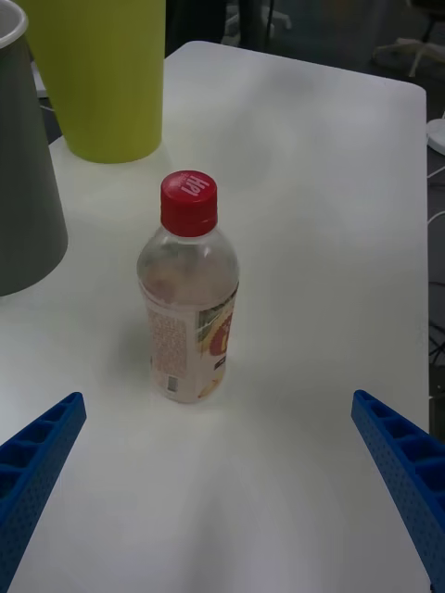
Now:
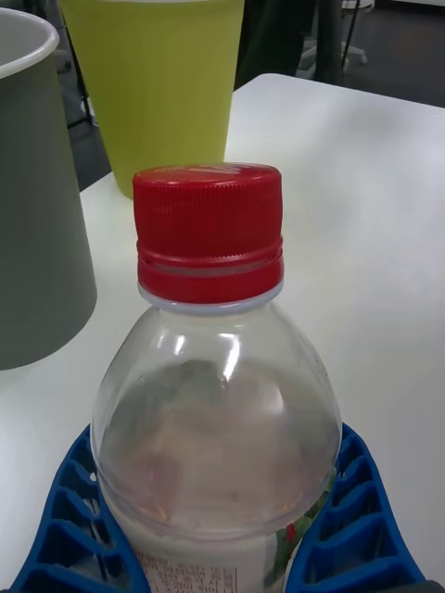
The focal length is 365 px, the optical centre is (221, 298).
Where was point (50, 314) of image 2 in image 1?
[37, 246]
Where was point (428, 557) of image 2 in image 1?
[330, 377]
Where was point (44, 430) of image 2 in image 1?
[45, 334]
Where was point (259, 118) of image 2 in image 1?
[190, 83]
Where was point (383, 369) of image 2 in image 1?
[300, 271]
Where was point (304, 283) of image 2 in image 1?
[238, 217]
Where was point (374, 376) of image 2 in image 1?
[293, 276]
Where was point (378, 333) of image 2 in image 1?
[296, 247]
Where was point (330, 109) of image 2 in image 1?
[253, 74]
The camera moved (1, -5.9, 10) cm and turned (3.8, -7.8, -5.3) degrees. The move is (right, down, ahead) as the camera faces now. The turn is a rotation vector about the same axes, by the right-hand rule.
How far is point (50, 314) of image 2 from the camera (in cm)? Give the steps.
Match in image 1: (37, 246)
Lens distortion: small
With the camera's turn undone = (37, 246) rotated by (-3.8, 7.8, 5.3) degrees = (101, 259)
Disparity in y = 259 − 314 = -55 px
Pixels from centre = 259 − 298 = -39 px
Depth = (focal length × move down − pixels from centre × move ahead) / disparity = (365 × (-5.9) − (-39) × 10) / (-55) = (-2153.5 − (-390)) / (-55) = -1763.5 / (-55) = 32.1 cm
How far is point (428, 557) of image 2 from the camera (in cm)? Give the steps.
Match in image 1: (330, 377)
Lens distortion: small
With the camera's turn undone = (330, 377) rotated by (-3.8, 7.8, 5.3) degrees = (380, 420)
Disparity in y = 420 − 557 = -137 px
Pixels from centre = 420 − 298 = 122 px
Depth = (focal length × move down − pixels from centre × move ahead) / disparity = (365 × (-5.9) − 122 × 10) / (-137) = (-2153.5 − 1220) / (-137) = -3373.5 / (-137) = 24.6 cm
